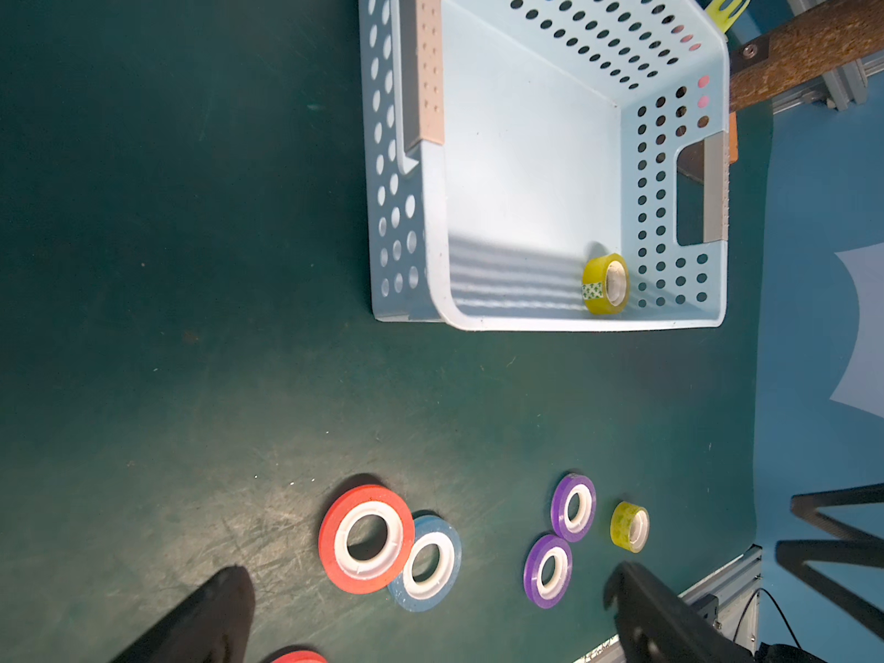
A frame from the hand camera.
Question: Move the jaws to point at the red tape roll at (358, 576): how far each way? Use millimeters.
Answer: left 43, down 110

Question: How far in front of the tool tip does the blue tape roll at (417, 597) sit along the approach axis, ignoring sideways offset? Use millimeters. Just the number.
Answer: 80

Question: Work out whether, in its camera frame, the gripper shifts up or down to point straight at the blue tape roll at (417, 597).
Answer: down

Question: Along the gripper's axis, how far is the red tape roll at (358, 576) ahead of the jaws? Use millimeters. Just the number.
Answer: 68

